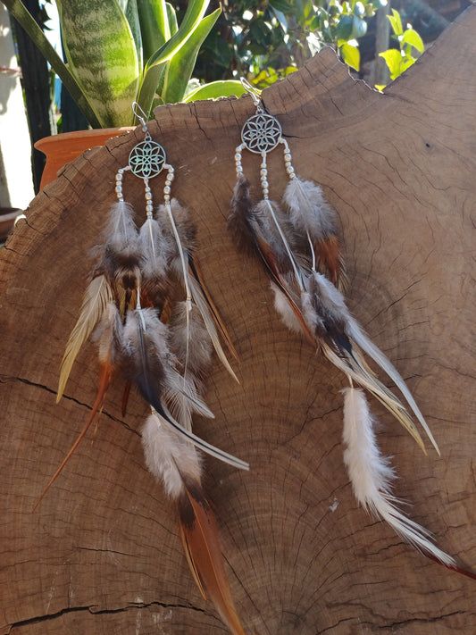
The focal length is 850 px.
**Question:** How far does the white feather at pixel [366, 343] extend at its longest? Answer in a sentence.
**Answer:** Tip to tip, the white feather at pixel [366, 343] measures about 11.1 cm.

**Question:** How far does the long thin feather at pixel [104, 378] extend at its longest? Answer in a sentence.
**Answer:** Tip to tip, the long thin feather at pixel [104, 378] measures about 11.1 cm.

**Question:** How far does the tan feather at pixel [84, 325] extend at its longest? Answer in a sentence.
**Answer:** Tip to tip, the tan feather at pixel [84, 325] measures about 7.1 cm.

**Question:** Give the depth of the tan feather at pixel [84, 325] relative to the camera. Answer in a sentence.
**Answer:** Seen from the camera, the tan feather at pixel [84, 325] lies at a depth of 44.8 cm.

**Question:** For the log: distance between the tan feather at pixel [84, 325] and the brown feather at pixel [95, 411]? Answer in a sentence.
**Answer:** Taking depth into account, the tan feather at pixel [84, 325] and the brown feather at pixel [95, 411] are 4.6 cm apart.

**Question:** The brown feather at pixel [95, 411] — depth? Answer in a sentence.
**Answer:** The range from the camera to the brown feather at pixel [95, 411] is 43.3 cm.

